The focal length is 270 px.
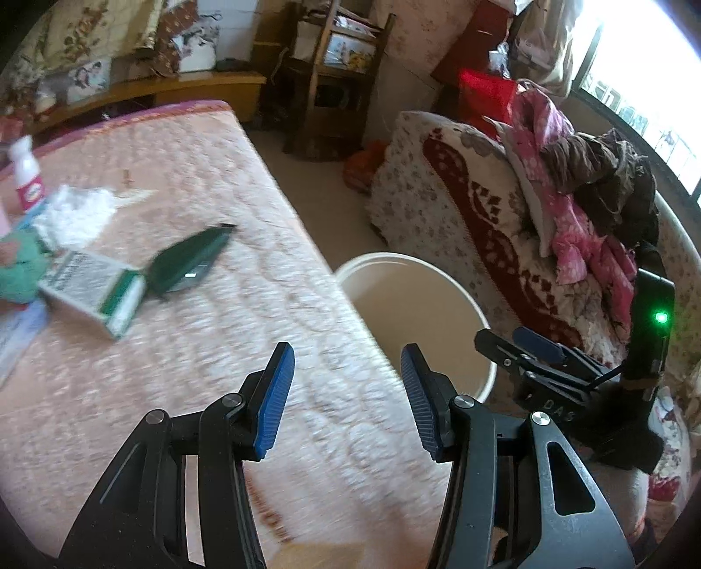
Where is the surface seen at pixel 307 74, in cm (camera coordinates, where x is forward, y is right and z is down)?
(97.1, -18.6, -99.0)

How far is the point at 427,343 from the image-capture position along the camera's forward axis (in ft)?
1.57

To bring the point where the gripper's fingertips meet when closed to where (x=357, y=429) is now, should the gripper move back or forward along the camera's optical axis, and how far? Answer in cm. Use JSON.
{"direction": "forward", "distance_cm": 3.0}

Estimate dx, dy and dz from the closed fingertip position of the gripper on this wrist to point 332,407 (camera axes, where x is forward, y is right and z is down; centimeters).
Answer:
(3.5, -1.0, 4.6)

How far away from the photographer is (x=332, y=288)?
0.23 m

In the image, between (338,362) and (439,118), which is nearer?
(338,362)

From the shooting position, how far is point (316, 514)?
0.382 ft

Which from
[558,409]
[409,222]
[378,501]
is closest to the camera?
[558,409]

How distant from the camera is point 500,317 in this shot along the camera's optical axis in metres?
0.58

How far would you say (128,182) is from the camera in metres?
0.24

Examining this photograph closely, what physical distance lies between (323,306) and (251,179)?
19.9 centimetres

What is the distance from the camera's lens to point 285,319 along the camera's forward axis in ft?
0.65

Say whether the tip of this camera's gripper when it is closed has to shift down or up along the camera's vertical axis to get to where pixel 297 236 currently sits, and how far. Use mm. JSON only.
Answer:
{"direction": "up", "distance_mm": 83}

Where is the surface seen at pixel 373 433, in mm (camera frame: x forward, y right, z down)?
(161, 18, 99)

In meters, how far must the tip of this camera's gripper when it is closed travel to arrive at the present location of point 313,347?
0.07

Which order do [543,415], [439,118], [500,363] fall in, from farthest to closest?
[439,118]
[500,363]
[543,415]

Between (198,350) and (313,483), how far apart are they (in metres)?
0.12

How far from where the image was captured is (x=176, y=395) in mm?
137

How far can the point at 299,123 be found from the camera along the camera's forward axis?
44.66 inches

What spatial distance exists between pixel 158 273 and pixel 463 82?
1.06m

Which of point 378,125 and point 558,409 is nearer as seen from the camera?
point 558,409

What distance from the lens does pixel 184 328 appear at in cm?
16.7

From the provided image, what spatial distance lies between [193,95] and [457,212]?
124.2 cm

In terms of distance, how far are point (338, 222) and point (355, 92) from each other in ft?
2.66

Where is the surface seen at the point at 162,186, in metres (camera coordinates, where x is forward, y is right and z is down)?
(0.253, -0.223, -0.120)

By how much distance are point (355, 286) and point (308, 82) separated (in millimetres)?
1123

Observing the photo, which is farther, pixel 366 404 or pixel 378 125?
pixel 378 125
